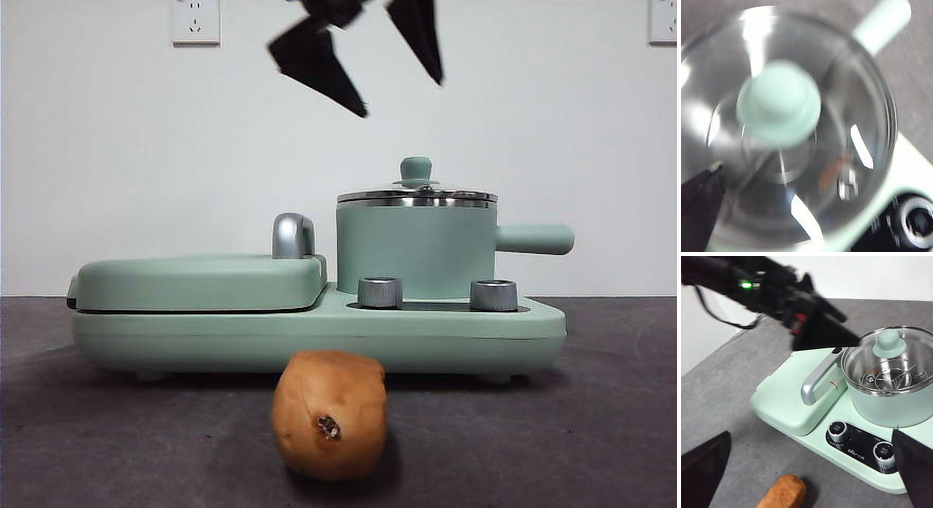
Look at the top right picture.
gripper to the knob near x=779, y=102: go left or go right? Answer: Going by the photo, left.
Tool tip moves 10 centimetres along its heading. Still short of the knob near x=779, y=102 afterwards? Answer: Nope.
